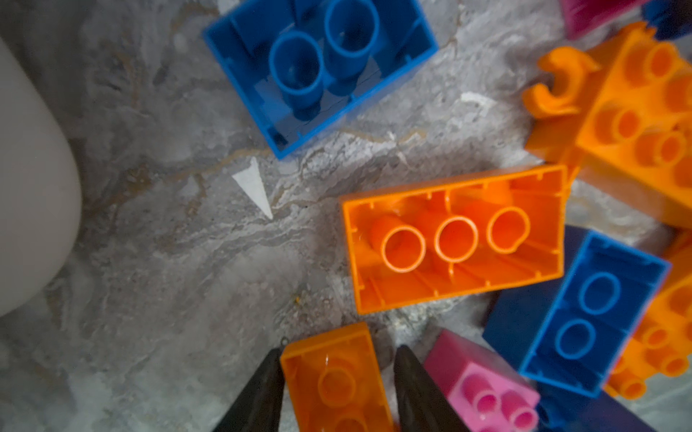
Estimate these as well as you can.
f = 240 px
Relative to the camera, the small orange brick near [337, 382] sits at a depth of 8.4 centimeters.
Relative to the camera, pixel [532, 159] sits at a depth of 9.0 centimeters.
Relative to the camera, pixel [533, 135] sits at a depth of 8.7 centimeters.
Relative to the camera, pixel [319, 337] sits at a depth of 9.0 centimeters.
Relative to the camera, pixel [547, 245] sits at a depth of 7.5 centimeters.
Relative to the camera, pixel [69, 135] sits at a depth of 7.8 centimeters.
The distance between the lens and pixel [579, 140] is 7.2 centimeters.
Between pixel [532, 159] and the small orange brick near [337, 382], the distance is 10.4 centimeters.
